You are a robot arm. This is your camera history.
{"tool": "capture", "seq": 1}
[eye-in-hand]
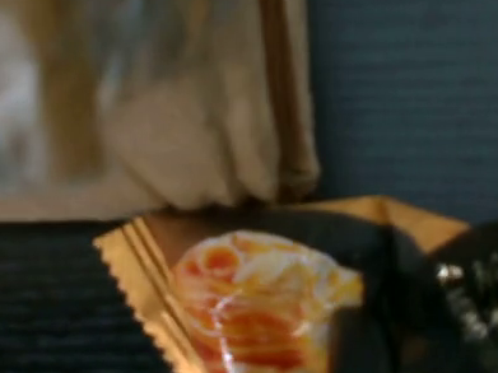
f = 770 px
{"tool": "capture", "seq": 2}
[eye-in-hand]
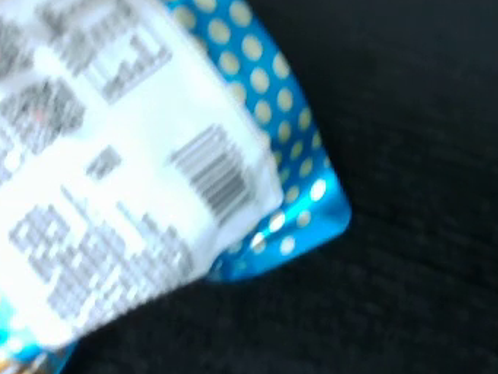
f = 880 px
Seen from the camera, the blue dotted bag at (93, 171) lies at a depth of 0.26 m.
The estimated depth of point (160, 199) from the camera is 0.26 m.
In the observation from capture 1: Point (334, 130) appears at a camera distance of 0.17 m.
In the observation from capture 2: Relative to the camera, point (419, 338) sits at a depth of 0.30 m.
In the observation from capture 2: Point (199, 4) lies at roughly 0.26 m from the camera.
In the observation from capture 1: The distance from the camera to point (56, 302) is 0.17 m.
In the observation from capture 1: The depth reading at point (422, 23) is 0.18 m.
